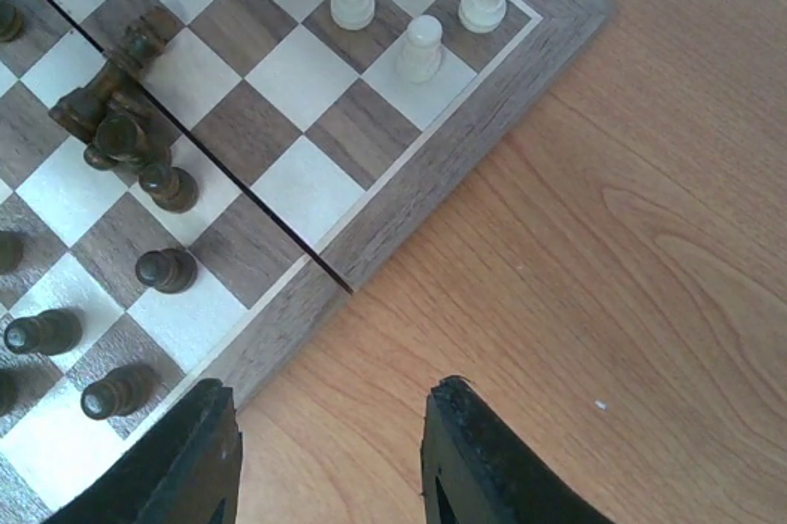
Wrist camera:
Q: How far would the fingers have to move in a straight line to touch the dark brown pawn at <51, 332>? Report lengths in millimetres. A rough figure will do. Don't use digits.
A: one hundred twenty-six millimetres
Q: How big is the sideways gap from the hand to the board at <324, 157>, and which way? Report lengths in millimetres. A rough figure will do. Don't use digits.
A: three millimetres left
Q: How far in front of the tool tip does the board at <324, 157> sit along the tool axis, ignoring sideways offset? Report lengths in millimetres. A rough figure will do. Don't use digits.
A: one hundred twenty-three millimetres
